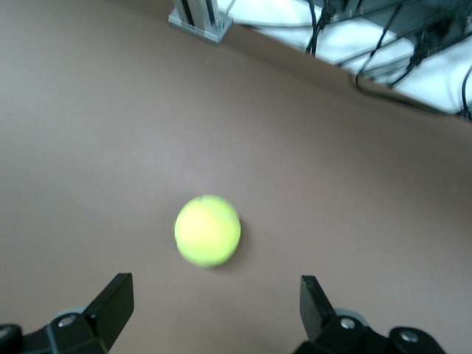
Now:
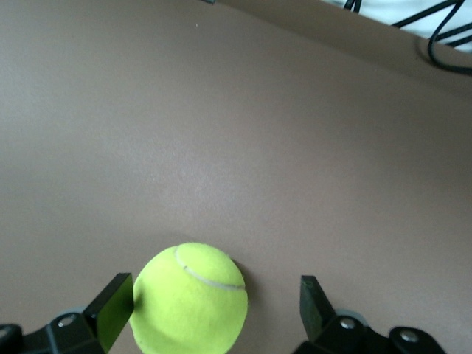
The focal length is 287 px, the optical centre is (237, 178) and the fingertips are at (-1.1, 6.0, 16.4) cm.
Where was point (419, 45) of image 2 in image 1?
[351, 79]
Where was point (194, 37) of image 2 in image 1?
[203, 69]
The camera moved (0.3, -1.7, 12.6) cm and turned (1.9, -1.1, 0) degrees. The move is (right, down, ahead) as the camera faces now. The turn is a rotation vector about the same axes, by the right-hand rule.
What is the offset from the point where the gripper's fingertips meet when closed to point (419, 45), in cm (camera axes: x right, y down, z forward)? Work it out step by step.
In image 1: (351, 79)
Lens distortion: small
Without the rotation = (351, 79) rotated by (-1.9, 1.1, 0) degrees = (356, 89)
Shift in x = 356 - 419 = -63 px
Pixels from centre = 356 - 237 = 119 px
Depth = (focal length * move right - pixels from centre * move ahead) / shift = (287 * 0.3 - 119 * 12.6) / (-63) = (86.1 - 1499.4) / (-63) = -1413.3 / (-63) = 22.4 cm
Right of the camera ~ 14.4 cm
Down from the camera ~ -10.5 cm
From the fingertips = (right, down, depth) - fingertips = (14.4, -10.5, 22.4) - (-1.1, 6.0, 16.4) = (15.5, -16.5, 6.0) cm
If I closed now, would that point be between the fingertips? no
